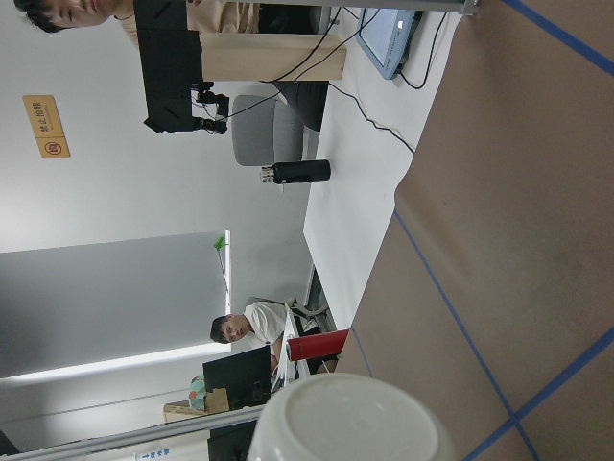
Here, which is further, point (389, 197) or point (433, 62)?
point (389, 197)

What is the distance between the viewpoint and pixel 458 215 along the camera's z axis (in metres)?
0.646

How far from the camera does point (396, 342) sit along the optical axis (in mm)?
881

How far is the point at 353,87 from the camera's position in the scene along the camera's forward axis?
3.976 ft

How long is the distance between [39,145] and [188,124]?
1796mm

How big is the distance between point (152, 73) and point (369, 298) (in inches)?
30.94

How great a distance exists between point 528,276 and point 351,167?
80.4cm

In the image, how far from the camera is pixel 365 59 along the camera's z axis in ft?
3.697

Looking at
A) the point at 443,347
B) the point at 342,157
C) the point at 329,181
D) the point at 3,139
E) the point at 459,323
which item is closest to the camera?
the point at 459,323

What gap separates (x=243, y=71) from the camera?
3.950 ft

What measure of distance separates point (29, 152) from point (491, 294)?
9.130ft

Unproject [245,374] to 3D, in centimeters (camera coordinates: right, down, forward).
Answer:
(-30.2, 69.5, 212.8)

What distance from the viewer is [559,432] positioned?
0.502 meters

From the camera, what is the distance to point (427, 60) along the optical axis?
86.3cm

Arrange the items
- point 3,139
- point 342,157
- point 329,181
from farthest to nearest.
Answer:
point 3,139, point 329,181, point 342,157

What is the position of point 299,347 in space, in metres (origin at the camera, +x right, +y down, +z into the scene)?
(-0.024, 0.341, 1.282)

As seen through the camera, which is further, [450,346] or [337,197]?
[337,197]

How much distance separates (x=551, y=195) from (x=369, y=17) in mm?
700

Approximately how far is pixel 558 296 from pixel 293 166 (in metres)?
1.031

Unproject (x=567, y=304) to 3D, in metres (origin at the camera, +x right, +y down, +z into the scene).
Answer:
(0.278, 0.081, 0.475)

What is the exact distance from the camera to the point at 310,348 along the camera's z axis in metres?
1.284

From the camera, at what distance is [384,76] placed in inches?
38.31

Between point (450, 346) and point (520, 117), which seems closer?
point (520, 117)
